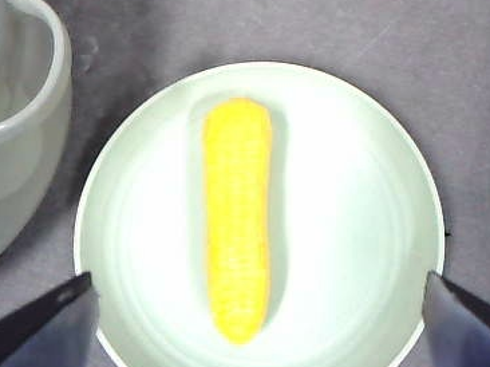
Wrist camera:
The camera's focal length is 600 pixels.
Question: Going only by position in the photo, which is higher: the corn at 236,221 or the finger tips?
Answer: the corn at 236,221

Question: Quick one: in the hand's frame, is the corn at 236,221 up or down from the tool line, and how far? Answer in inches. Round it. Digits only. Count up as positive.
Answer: -3

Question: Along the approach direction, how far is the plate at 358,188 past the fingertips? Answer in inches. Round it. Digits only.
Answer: 8

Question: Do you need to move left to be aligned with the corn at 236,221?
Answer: yep

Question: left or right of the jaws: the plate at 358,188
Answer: right

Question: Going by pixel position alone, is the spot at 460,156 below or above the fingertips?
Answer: above

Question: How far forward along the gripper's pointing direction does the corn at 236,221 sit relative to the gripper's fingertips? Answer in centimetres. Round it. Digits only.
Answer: 17

